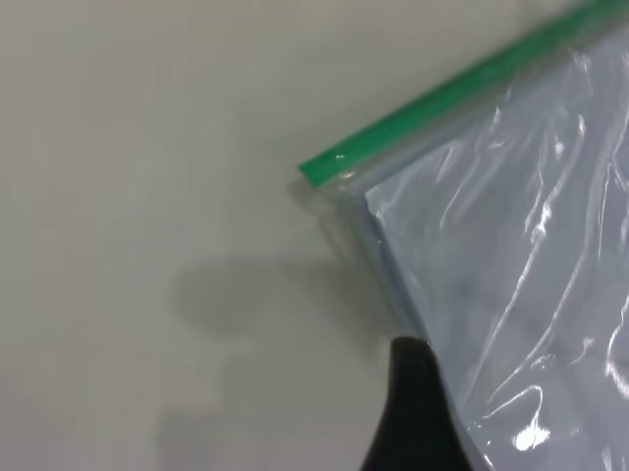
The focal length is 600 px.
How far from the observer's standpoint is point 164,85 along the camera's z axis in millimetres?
258

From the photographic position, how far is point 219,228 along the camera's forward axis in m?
0.26

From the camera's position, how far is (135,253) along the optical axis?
0.832 feet

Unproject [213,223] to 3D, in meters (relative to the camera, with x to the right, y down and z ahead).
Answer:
(-0.046, -0.008, 0.255)

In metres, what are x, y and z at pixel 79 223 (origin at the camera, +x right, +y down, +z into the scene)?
(-0.101, -0.008, 0.253)

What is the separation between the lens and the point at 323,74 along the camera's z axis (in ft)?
0.86

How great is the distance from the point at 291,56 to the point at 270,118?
2.9 centimetres

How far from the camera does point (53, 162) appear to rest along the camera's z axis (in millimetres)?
254

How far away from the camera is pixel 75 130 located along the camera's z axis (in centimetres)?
25.5

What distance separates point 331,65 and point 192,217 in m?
0.09

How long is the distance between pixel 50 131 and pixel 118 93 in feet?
0.11

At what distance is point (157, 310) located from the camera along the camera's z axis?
0.25 m

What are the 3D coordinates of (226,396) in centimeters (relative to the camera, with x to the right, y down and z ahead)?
(-4.0, 6.5, 25.4)

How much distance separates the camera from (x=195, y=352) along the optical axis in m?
0.25

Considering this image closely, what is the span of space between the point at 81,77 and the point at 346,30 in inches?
4.55

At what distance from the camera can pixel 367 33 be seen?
26.8 cm

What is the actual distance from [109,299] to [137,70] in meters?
0.10

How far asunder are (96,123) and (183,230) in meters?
0.06
